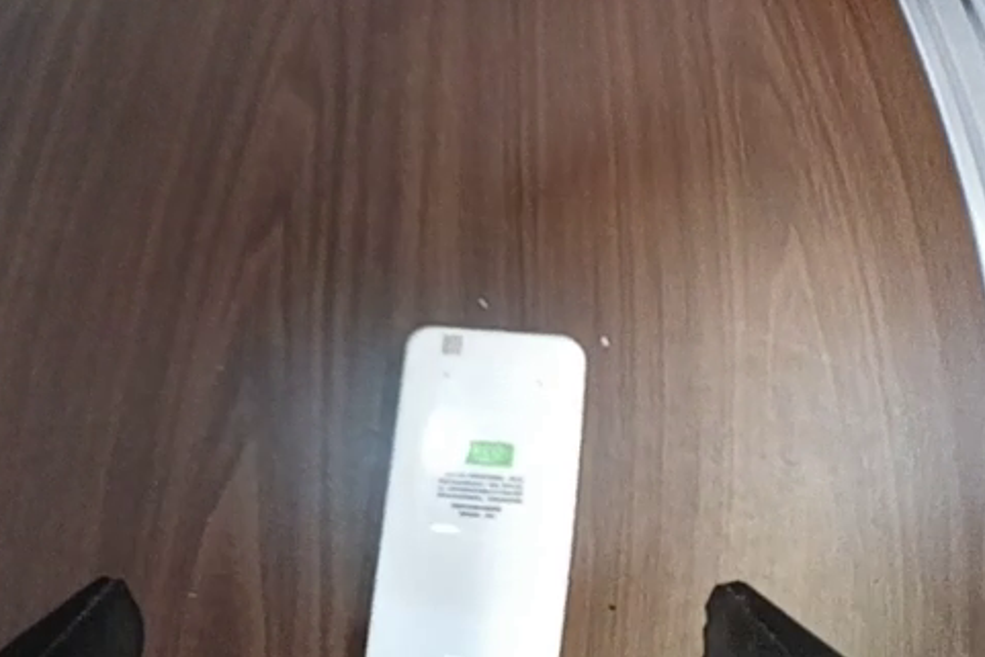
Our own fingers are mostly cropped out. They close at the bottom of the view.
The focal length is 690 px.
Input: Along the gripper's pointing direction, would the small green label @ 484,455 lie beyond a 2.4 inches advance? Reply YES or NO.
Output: YES
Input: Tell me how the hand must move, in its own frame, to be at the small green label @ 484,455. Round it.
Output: right by 2 centimetres, then down by 4 centimetres, then forward by 9 centimetres
